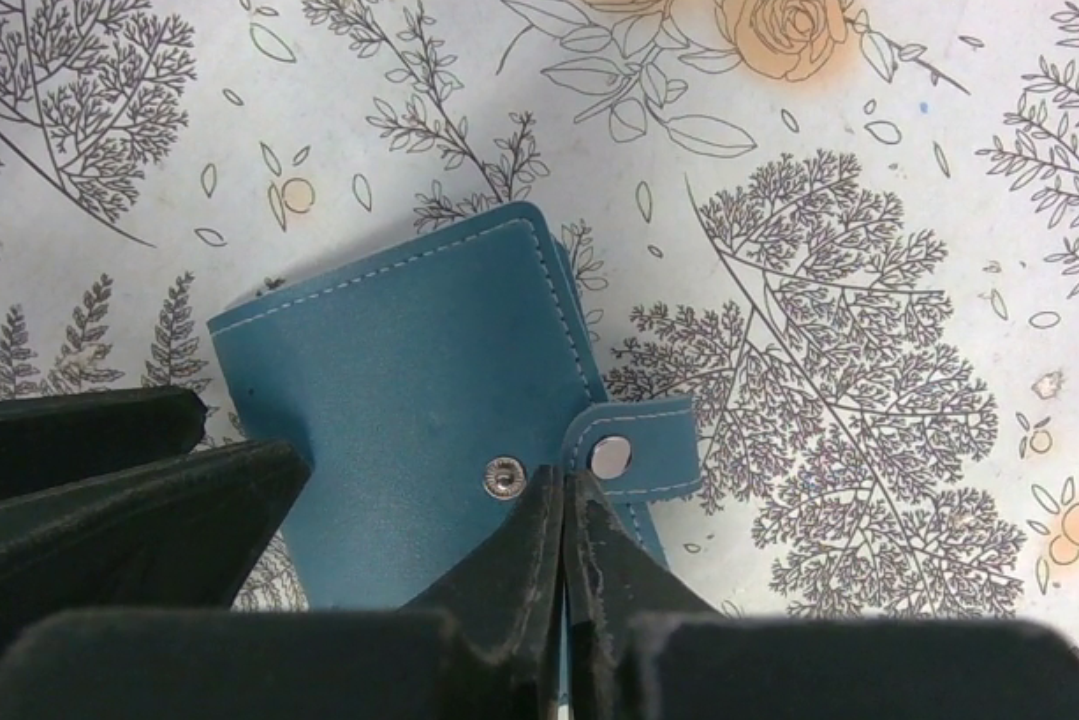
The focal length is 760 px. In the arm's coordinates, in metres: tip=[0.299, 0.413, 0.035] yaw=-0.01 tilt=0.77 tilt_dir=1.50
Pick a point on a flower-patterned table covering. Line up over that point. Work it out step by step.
Flower-patterned table covering: pixel (916, 183)
Where the gripper would land: (559, 460)
Gap right in the picture: about 0.082 m
Gap up in the picture: about 0.063 m
Picture right, in the arm's axes = (cos(yaw), sin(yaw)) = (cos(-0.01), sin(-0.01)) = (1.000, -0.010)
Picture up, in the arm's axes = (-sin(yaw), cos(yaw)) = (0.010, 1.000)
Move = gap right * picture right + gap up * picture up = 0.082 * (1.000, -0.010) + 0.063 * (0.010, 1.000) = (0.083, 0.062) m
Target = tip + move = (0.299, 0.413) + (0.083, 0.062) = (0.382, 0.475) m
Length of the move = sqrt(0.083^2 + 0.062^2) = 0.104 m
Lined up to begin with (within 0.02 m)? 0.104 >= 0.02, so no
